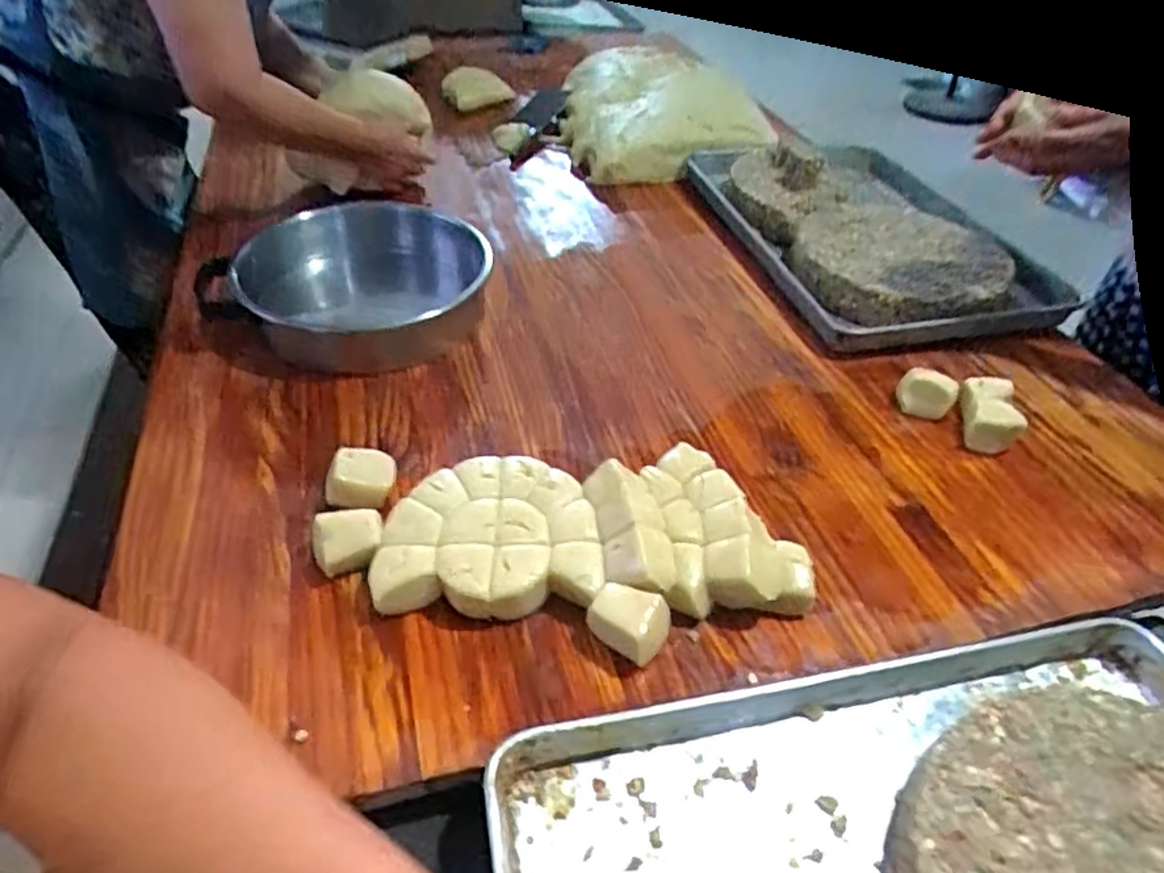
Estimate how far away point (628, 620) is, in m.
0.608
